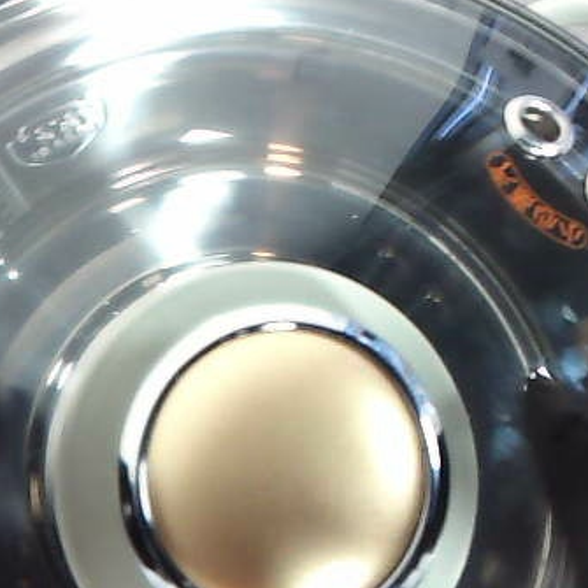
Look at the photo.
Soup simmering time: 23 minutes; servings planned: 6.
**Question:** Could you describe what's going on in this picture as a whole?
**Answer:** This is a close-up view of what looks like a clear glass lid with a round, gold-coloured knob ringed by shiny metal. Bright reflections cover the glass, and there is a small metal-rimmed hole near an orange marking at the upper right.

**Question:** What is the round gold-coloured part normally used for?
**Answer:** Gripping and lifting the lid

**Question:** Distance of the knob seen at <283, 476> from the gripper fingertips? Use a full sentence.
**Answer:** Right now, the knob seen at <283, 476> is 0.024 metres from the gripper tips.

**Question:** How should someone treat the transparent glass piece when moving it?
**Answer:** Lift it gently and set it down softly so the glass doesn't chip or crack.

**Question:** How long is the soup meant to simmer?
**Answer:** The soup is meant to simmer for 23 minutes.

